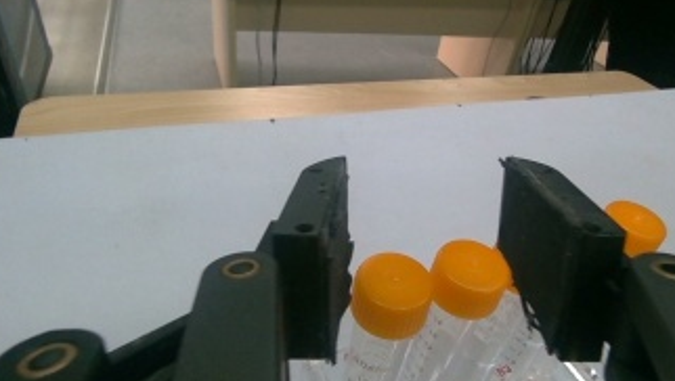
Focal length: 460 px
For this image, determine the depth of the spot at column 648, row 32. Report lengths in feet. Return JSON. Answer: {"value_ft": 4.2}
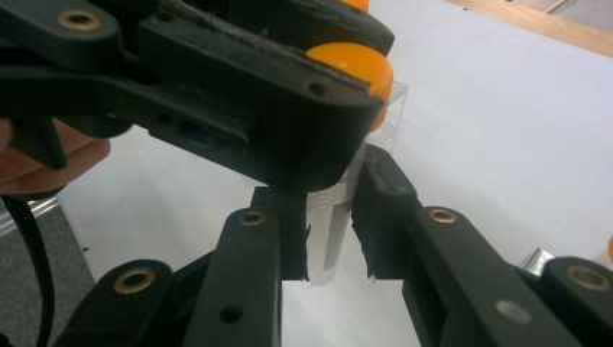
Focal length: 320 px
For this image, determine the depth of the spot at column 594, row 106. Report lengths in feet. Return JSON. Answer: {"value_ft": 0.9}
